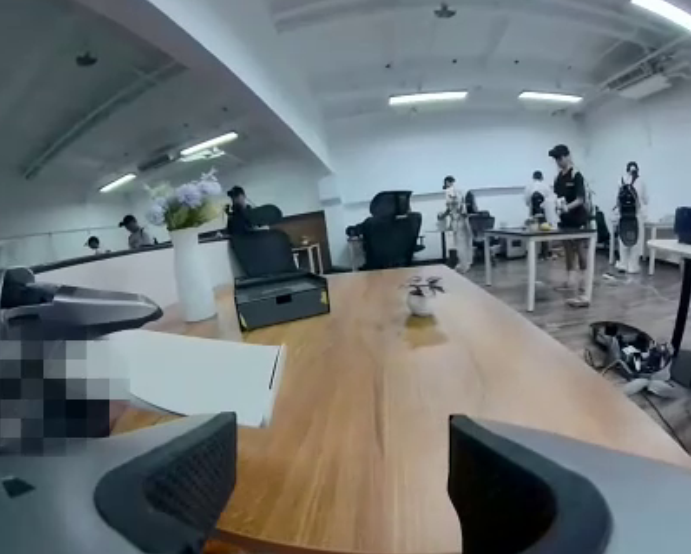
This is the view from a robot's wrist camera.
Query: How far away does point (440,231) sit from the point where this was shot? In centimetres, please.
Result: 474.8
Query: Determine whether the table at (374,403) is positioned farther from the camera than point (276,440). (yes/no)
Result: Yes
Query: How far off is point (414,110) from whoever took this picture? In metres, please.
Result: 4.496
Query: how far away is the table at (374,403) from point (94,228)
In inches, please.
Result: 271.4
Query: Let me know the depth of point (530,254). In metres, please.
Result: 2.218
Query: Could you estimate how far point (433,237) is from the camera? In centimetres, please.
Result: 488.6
